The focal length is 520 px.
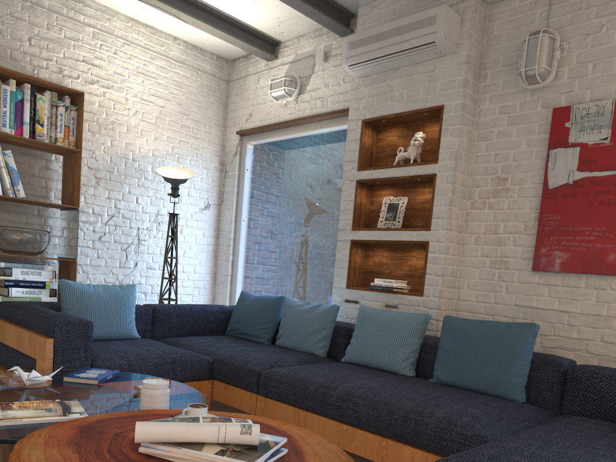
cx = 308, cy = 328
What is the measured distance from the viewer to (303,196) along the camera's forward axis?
4.70 metres

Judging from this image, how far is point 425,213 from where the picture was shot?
3715mm

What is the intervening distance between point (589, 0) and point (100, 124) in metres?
3.66

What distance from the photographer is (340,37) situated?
425cm

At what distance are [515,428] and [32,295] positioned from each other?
3.45 m

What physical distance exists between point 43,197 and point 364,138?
2.59m

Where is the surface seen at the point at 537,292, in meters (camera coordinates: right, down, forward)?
(1.39, -0.22, 3.18)

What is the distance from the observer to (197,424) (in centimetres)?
138

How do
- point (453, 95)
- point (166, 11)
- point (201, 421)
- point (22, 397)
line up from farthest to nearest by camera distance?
point (166, 11) > point (453, 95) > point (22, 397) > point (201, 421)

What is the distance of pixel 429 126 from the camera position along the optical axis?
12.1ft

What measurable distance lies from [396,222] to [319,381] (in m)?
1.51

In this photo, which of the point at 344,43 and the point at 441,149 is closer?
the point at 441,149

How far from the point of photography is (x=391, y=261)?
3.92m

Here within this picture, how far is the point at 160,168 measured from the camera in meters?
4.57

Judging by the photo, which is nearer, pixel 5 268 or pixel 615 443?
pixel 615 443

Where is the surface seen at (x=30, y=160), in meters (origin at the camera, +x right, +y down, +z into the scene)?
(-2.17, -1.32, 4.11)

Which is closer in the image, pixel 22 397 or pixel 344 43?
pixel 22 397

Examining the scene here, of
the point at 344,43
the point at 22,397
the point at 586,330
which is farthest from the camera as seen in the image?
the point at 344,43

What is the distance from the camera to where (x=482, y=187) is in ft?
11.2

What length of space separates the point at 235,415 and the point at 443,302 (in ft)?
6.60

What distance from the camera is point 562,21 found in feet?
10.0

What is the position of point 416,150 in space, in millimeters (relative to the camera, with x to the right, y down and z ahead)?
(750, -1229, 3620)

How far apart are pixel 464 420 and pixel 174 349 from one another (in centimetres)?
193
